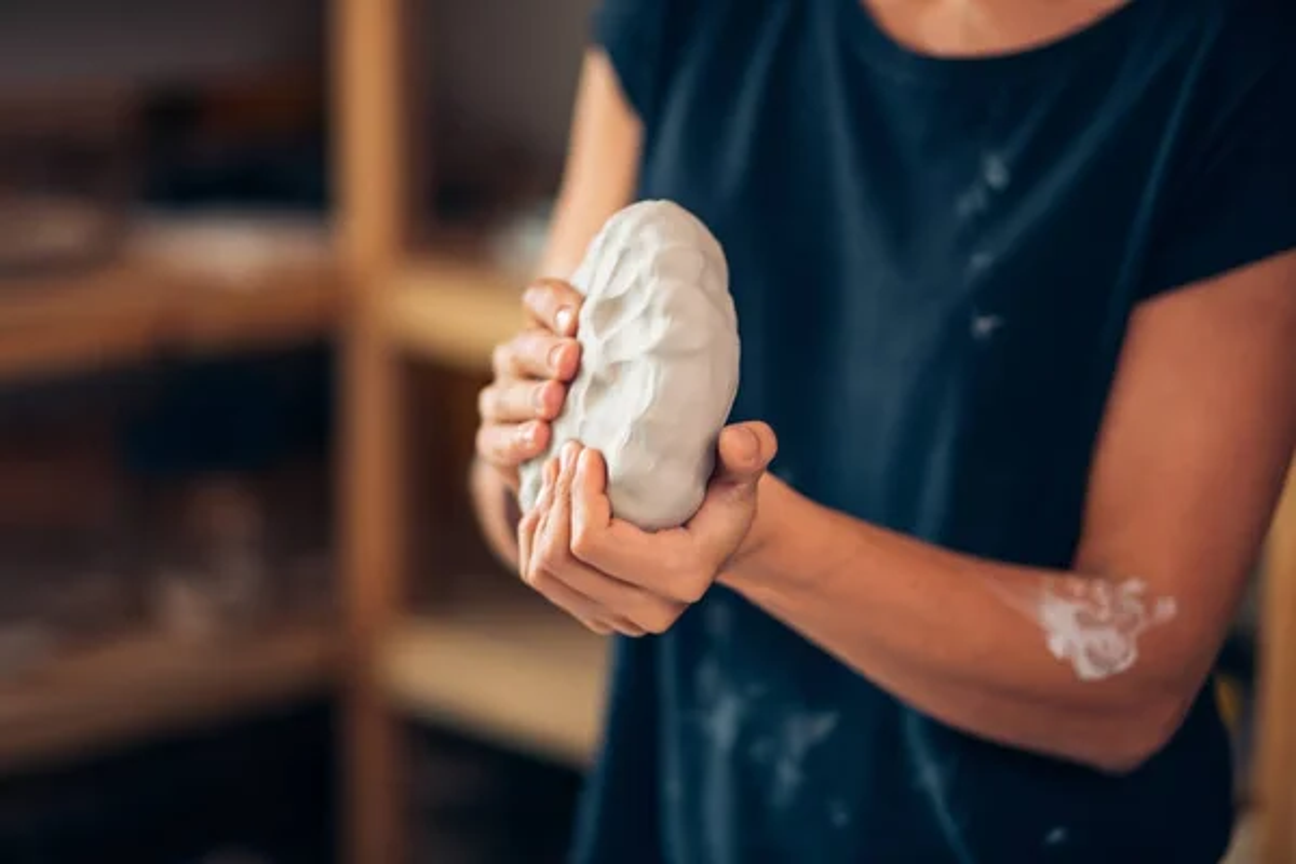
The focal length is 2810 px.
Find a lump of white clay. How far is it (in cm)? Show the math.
Pixel: (651, 361)
Endpoints: (638, 525), (664, 201)
Size in pixels = √((664 − 638)² + (525 − 201)²) = 325 px
True size ≈ 17.0 cm
Depth = focal length × true size ÷ size in pixels = 2810 × 17.0 ÷ 325 = 147.0 cm
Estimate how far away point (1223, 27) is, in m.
1.532
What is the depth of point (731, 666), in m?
1.738
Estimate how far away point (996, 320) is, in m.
1.608
